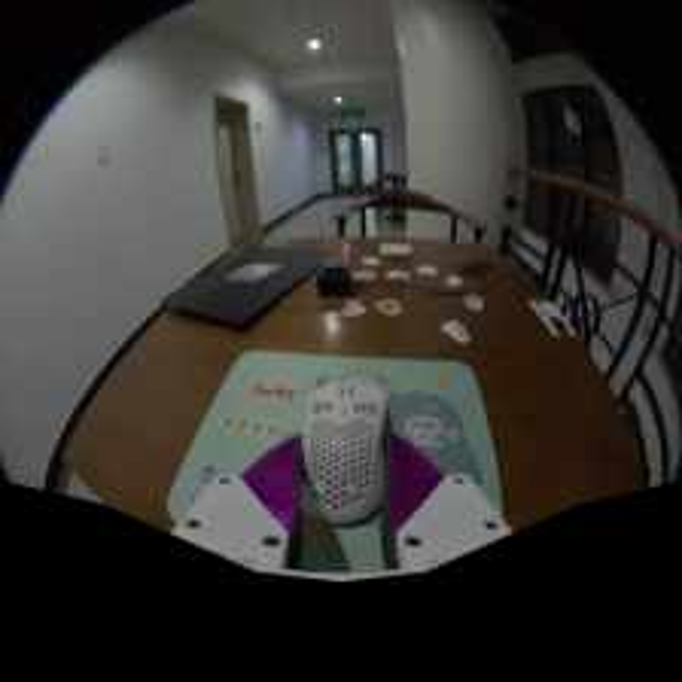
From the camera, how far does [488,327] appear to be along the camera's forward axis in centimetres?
32.8

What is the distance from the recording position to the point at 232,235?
10.853ft

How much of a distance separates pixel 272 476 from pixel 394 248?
20.94 inches

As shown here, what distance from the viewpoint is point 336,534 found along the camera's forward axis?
145 mm

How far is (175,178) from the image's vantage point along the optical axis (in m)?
1.637

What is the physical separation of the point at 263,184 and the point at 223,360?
405.9cm

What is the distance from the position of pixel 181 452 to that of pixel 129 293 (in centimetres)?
196.2

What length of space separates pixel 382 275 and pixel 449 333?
192mm

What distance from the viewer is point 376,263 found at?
513mm

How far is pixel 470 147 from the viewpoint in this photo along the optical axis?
102.1 centimetres

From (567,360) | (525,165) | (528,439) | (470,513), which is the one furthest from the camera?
(525,165)

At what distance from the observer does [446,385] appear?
0.251m

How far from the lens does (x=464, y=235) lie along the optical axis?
1397 millimetres

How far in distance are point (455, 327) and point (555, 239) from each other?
960 mm

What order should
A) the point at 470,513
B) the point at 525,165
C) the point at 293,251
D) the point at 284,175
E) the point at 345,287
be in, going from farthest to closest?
1. the point at 284,175
2. the point at 525,165
3. the point at 293,251
4. the point at 345,287
5. the point at 470,513

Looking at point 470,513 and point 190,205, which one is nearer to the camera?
point 470,513

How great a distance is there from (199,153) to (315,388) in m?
2.808

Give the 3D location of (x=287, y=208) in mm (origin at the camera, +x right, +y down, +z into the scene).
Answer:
(-1026, -2511, 4586)

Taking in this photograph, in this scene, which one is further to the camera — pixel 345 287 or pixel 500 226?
pixel 500 226

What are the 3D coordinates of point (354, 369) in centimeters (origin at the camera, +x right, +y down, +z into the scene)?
(1.4, 3.1, 27.7)

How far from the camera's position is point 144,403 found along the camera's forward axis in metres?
0.240

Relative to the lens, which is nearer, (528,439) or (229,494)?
(229,494)

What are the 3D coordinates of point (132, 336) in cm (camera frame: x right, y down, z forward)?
(-157.9, -2.8, 154.5)
